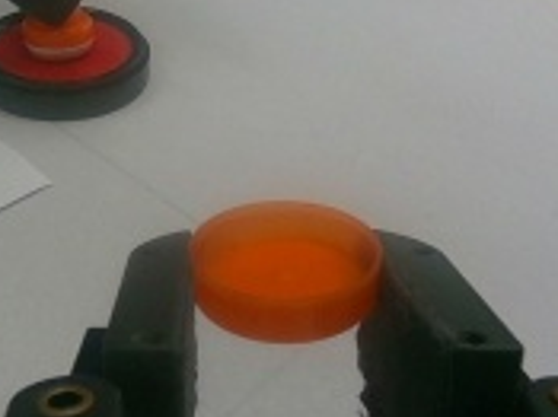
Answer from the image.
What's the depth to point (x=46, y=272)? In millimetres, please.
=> 195 mm
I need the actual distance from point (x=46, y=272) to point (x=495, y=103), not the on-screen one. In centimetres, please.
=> 19.7 cm
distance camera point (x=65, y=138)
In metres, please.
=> 0.245 m
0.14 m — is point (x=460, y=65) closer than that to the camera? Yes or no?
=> no
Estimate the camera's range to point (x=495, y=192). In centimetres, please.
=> 25.1 cm
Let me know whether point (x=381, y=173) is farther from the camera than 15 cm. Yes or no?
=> yes
